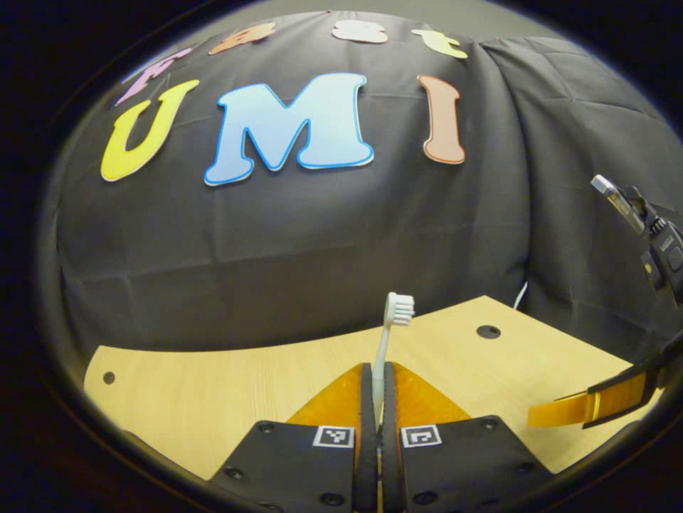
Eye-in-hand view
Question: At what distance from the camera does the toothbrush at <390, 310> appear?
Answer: 143mm

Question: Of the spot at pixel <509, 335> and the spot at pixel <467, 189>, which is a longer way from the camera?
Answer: the spot at pixel <467, 189>

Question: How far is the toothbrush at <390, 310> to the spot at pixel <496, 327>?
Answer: 498mm

